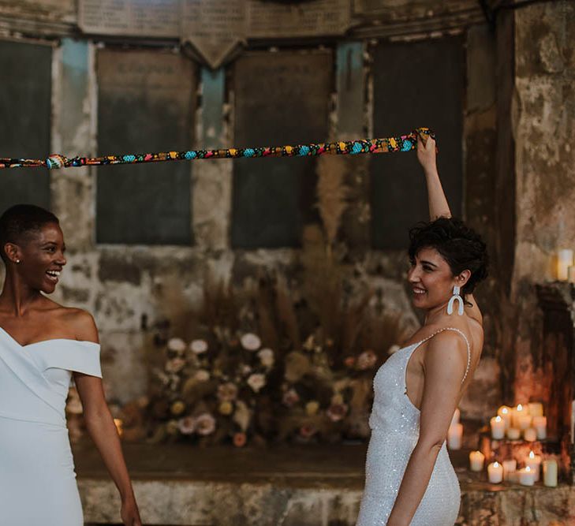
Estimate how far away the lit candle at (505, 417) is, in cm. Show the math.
Edge pixels: (499, 407), (509, 426)
Actual size ≈ 12.0 cm
Size in the image = √((509 - 499)² + (426 - 407)²) = 21 px
Focal length ≈ 780 px
Depth = focal length × actual size / size in the image = 780 × 12.0 / 21 = 445.7 cm
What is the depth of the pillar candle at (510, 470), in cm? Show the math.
Edge pixels: (509, 459), (511, 481)
Actual size ≈ 11.6 cm
Size in the image = √((511 - 509)² + (481 - 459)²) = 22 px
Depth = focal length × actual size / size in the image = 780 × 11.6 / 22 = 411.3 cm
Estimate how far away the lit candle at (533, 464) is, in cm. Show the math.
Edge pixels: (536, 454), (535, 481)
Actual size ≈ 14.2 cm
Size in the image = √((536 - 535)² + (481 - 454)²) = 27 px
Depth = focal length × actual size / size in the image = 780 × 14.2 / 27 = 410.2 cm
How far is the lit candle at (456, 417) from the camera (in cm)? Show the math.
Edge pixels: (457, 408), (453, 425)
Actual size ≈ 9.9 cm
Size in the image = √((457 - 453)² + (425 - 408)²) = 17 px
Depth = focal length × actual size / size in the image = 780 × 9.9 / 17 = 454.2 cm
